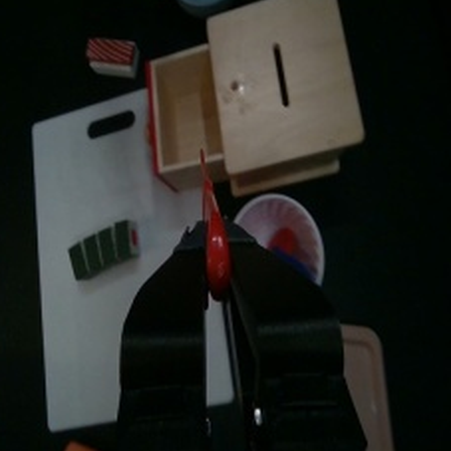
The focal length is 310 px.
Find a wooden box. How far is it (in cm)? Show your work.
Position in the image: (271, 100)
Edges: (152, 122), (350, 71)
Apparent span = √((350 − 152)² + (122 − 71)²) = 204 px
Real span ≈ 23.8 cm
Distance = focal length × real span / apparent span = 310 × 23.8 / 204 = 36.2 cm
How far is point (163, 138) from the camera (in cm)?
40.5
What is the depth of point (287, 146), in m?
0.35
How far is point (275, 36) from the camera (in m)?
0.37
